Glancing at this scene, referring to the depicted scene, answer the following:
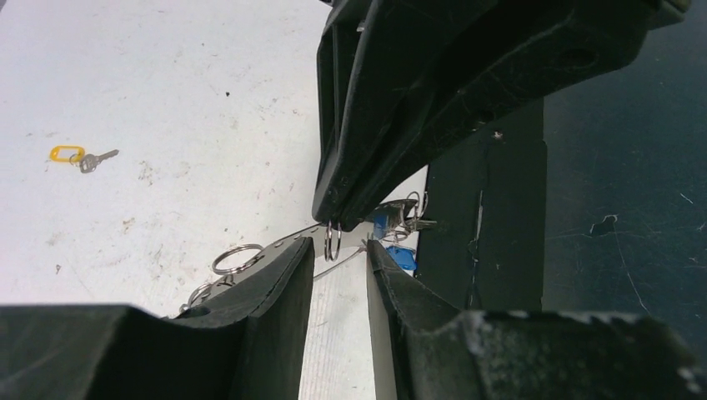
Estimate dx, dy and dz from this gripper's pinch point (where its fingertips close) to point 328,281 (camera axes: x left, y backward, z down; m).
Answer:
(0.021, -0.249, 0.068)

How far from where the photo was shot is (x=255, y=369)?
64mm

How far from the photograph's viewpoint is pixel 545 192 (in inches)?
15.87

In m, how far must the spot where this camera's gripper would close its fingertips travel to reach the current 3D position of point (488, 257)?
0.285

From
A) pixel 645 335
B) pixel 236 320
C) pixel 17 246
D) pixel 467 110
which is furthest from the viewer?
pixel 17 246

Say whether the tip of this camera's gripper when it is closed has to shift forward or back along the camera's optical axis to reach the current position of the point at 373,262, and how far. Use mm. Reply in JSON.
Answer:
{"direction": "back", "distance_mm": 33}

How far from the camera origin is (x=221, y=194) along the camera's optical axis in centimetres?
44.0

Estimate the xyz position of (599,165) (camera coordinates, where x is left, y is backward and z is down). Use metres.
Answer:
(-0.283, -0.408, -0.045)

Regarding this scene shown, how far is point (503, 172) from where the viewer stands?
1.355ft

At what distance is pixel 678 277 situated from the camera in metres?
0.366

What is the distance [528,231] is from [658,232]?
0.135 m

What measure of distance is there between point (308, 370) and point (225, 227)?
186 millimetres

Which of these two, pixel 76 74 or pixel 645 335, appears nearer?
pixel 645 335

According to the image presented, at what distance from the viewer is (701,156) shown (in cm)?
40.1

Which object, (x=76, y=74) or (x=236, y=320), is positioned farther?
(x=76, y=74)

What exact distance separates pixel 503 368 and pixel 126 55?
643 millimetres

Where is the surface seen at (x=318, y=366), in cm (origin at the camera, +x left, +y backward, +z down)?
(3.5, -37.3, 16.8)

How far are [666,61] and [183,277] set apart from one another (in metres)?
0.638

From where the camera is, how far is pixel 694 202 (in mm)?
387

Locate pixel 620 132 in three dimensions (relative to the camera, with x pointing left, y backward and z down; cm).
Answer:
(-31.5, -41.7, -8.4)

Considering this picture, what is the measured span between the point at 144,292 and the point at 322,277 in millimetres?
208

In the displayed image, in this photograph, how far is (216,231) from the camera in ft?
1.401

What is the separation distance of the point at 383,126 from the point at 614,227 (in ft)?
1.273

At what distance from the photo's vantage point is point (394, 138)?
0.130 m

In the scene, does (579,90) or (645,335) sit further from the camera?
(579,90)

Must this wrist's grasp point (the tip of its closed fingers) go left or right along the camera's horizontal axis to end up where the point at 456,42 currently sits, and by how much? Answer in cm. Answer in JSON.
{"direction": "right", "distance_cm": 3.8}

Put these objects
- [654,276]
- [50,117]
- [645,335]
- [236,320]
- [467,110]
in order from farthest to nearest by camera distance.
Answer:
[50,117], [654,276], [467,110], [236,320], [645,335]
